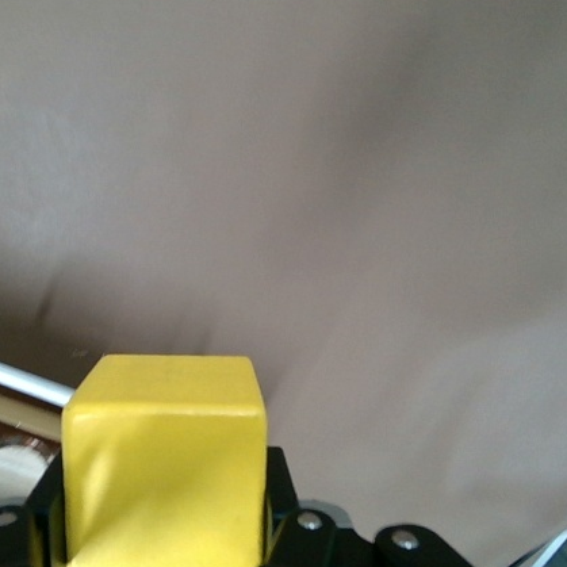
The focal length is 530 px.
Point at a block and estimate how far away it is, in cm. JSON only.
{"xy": [161, 431], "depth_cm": 12.5}
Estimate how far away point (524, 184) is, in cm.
51.5
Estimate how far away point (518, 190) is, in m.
0.517
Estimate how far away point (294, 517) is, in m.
0.115
